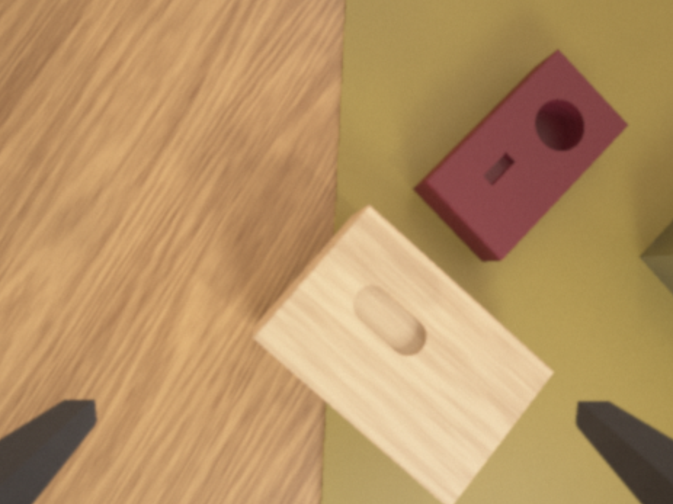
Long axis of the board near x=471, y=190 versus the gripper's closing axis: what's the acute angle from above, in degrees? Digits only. 45
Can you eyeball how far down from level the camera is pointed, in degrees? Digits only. 81
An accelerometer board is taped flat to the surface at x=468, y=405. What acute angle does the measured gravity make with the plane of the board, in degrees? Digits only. 90
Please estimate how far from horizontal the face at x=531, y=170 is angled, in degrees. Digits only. 0
